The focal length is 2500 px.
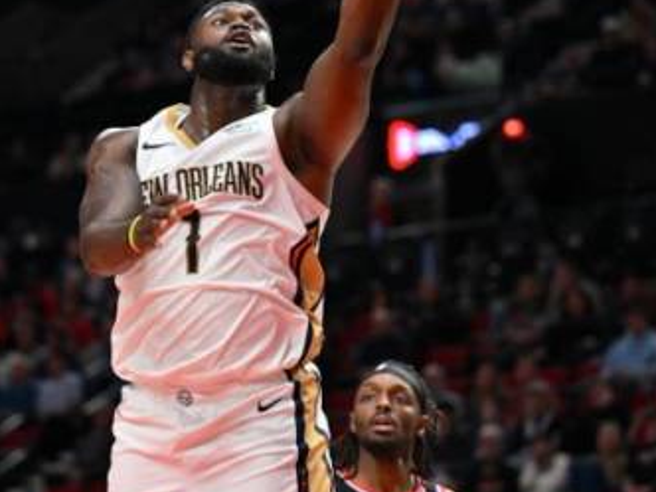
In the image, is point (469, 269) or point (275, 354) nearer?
point (275, 354)

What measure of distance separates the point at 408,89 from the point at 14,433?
5.30m

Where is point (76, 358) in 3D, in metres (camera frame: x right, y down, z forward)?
(-2.04, 0.91, 20.28)

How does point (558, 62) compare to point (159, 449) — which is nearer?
point (159, 449)

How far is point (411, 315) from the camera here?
60.9ft

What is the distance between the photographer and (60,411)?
64.6 ft

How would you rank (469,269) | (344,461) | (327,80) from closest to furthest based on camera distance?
(327,80)
(344,461)
(469,269)

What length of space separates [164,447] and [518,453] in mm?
9065

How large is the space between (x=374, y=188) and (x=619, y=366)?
580cm

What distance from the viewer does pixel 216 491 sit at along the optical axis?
622 cm

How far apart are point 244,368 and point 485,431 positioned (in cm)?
854

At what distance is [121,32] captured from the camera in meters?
28.8

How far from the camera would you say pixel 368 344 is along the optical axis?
17504 mm

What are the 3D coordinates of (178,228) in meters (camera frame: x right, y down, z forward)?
(-0.38, -0.04, 6.33)

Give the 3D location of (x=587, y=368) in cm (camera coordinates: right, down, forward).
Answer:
(169, 79, 1637)

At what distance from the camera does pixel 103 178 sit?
646cm

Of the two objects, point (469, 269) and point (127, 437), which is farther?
point (469, 269)

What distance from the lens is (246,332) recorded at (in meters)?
6.26

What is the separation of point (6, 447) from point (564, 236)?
4700mm

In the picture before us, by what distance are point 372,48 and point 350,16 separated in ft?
0.31

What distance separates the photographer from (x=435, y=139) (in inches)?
873

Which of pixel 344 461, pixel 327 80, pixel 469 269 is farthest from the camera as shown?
pixel 469 269

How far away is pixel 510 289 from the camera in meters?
18.6
